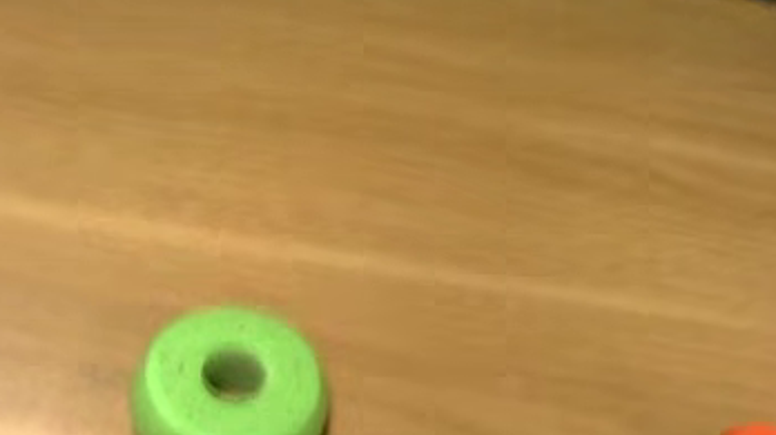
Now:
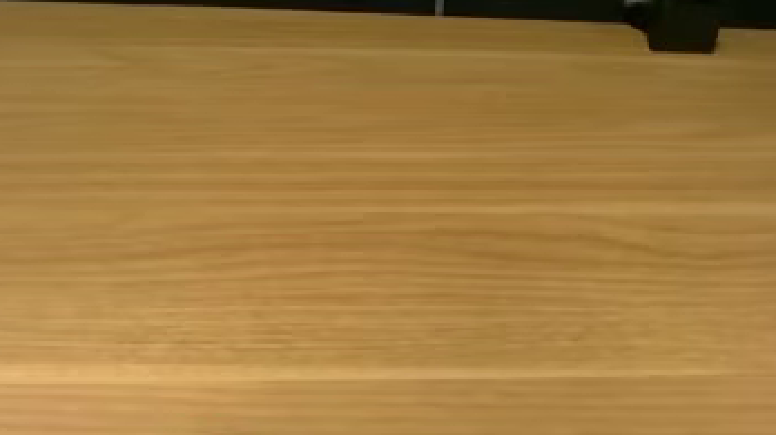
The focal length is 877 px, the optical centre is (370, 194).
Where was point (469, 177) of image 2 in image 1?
[521, 89]
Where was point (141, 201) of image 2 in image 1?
[185, 58]
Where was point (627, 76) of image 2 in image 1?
[693, 14]
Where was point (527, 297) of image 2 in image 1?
[567, 219]
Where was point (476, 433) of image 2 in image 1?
[501, 345]
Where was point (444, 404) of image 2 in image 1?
[473, 311]
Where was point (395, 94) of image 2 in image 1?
out of view
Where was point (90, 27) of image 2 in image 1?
out of view
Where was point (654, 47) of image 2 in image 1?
out of view
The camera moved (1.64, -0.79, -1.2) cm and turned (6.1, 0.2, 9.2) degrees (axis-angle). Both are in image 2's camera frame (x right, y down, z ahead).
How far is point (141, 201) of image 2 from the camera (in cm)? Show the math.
In image 1: (185, 58)
Lens distortion: small
With the camera's turn undone = (185, 58) rotated by (-6.1, -0.2, -9.2) degrees = (172, 183)
Parallax in x = 172 - 141 = 31 px
Pixels from centre = 172 - 370 = -198 px
Depth = (focal length * move right - pixels from centre * move ahead) / parallax = (877 * 1.64 - (-198) * (-1.2)) / 31 = (1438.28 - 237.6) / 31 = 1200.68 / 31 = 38.7 cm
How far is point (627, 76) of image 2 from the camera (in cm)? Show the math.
In image 1: (693, 14)
Lens distortion: small
With the camera's turn undone = (693, 14) rotated by (-6.1, -0.2, -9.2) degrees = (659, 62)
Parallax in x = 659 - 627 = 32 px
Pixels from centre = 659 - 370 = 289 px
Depth = (focal length * move right - pixels from centre * move ahead) / parallax = (877 * 1.64 - 289 * (-1.2)) / 32 = (1438.28 - (-346.8)) / 32 = 1785.08 / 32 = 55.8 cm
